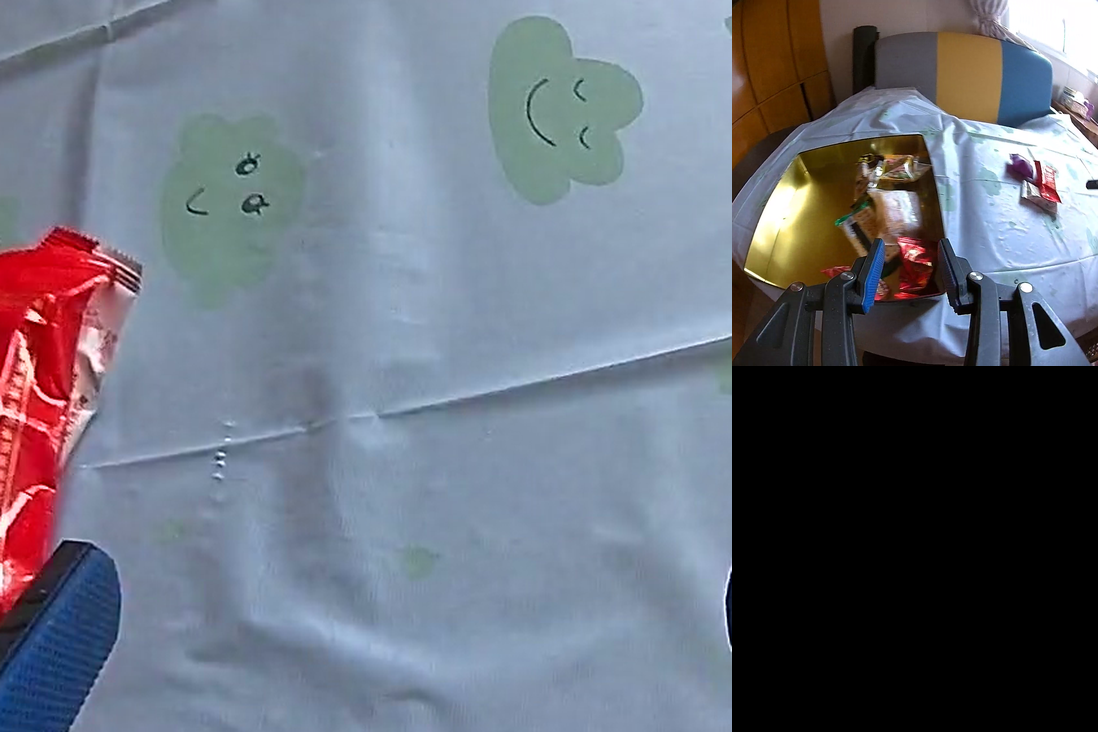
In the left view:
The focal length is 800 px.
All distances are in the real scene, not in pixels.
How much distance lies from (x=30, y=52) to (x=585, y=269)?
222 millimetres

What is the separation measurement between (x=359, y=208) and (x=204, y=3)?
0.372 ft

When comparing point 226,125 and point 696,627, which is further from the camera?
point 226,125

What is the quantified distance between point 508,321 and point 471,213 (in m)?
0.03

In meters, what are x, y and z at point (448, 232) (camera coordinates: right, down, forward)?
(0.021, -0.034, 0.202)

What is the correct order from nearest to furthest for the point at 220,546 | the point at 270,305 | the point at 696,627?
the point at 696,627 < the point at 220,546 < the point at 270,305

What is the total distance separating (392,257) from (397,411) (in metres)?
0.04

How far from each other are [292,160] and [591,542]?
13.2cm

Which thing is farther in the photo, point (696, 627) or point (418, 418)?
point (418, 418)

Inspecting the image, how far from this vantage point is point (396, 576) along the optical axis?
0.17 metres

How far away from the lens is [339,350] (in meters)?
0.20

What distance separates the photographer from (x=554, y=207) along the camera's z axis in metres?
0.20

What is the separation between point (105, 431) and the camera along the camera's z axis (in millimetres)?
200

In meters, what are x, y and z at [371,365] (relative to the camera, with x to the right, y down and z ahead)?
(0.001, 0.000, 0.191)

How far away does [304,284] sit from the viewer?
0.672ft

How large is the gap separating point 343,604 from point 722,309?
111mm

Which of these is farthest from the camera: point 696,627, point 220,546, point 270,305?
point 270,305

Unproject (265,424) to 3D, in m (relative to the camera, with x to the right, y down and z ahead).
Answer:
(-0.024, 0.014, 0.191)

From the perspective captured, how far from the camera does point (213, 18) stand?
0.833 feet

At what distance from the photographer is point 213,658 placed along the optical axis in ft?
0.56

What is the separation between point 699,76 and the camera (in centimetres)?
20.5

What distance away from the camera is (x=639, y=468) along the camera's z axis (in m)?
0.17
